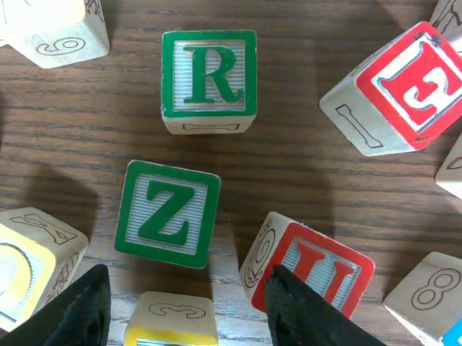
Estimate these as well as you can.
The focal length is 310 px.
Q1. Which way, left or right, should the green-lettered cube seen at (170, 193) be dragged across the image to reach the yellow cube seen at (23, 249)?
A1. left

Q2. Which direction in the image, down or up, should the green-lettered cube seen at (170, 193) be moved toward the yellow cube seen at (23, 249)?
A2. down

